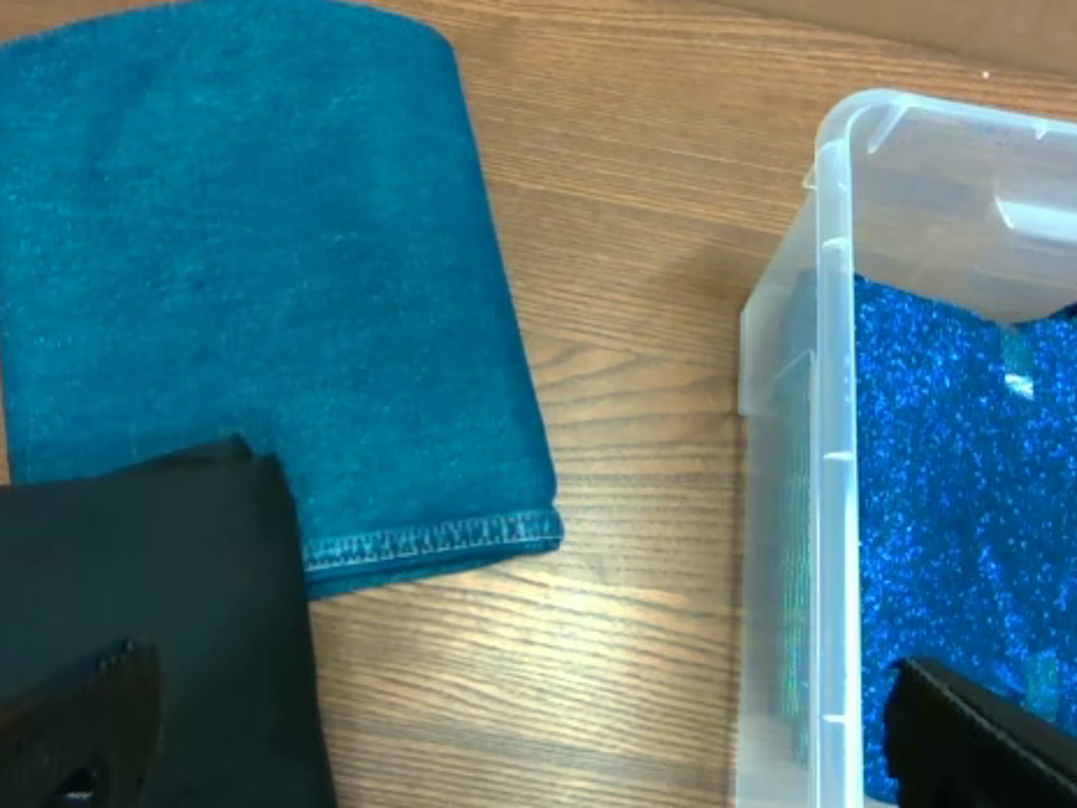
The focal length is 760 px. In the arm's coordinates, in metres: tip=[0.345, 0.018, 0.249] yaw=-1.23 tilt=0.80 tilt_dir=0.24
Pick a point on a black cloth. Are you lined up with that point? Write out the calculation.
Black cloth: pixel (100, 625)
Where the gripper would land if lowered straight down: (456, 685)
Offset right in the picture ≈ -0.126 m
Offset up in the picture ≈ 0.018 m
Picture right, in the arm's axes = (cos(yaw), sin(yaw)) = (cos(-1.23), sin(-1.23)) = (0.334, -0.942)
Picture up, in the arm's axes = (-sin(yaw), cos(yaw)) = (0.942, 0.334)
Move = offset right × picture right + offset up × picture up = -0.126 × (0.334, -0.942) + 0.018 × (0.942, 0.334) = (-0.025, 0.125) m
New position = tip + move = (0.345, 0.018) + (-0.025, 0.125) = (0.320, 0.143) m
Distance to move = √((-0.025)² + 0.125²) = 0.127 m
Lined up (within 0.02 m)? 0.127 ≥ 0.02, so no
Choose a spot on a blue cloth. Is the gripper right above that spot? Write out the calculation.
Blue cloth: pixel (1029, 509)
Where the gripper would land if lowered straight down: (456, 685)
Offset right in the picture ≈ 0.251 m
Offset up in the picture ≈ 0.076 m
Picture right, in the arm's axes = (cos(yaw), sin(yaw)) = (cos(-1.23), sin(-1.23)) = (0.334, -0.942)
Picture up, in the arm's axes = (-sin(yaw), cos(yaw)) = (0.942, 0.334)
Move = offset right × picture right + offset up × picture up = 0.251 × (0.334, -0.942) + 0.076 × (0.942, 0.334) = (0.155, -0.211) m
New position = tip + move = (0.345, 0.018) + (0.155, -0.211) = (0.500, -0.193) m
Distance to move = √(0.155² + (-0.211)²) = 0.262 m
Lined up (within 0.02 m)? 0.262 ≥ 0.02, so no
